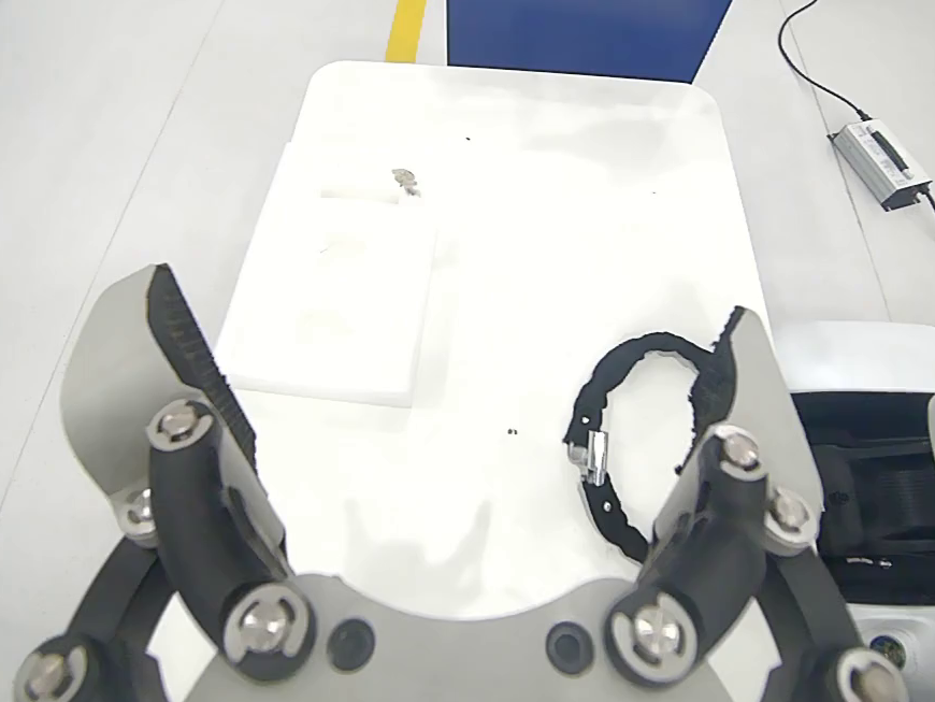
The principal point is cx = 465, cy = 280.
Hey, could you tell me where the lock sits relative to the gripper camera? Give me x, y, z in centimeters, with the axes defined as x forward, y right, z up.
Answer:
[47.3, 12.3, -16.0]
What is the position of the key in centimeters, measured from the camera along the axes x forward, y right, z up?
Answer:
[62.0, -7.4, 12.6]
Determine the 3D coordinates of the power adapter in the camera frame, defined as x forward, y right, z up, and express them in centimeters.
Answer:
[142.4, 120.5, 34.1]
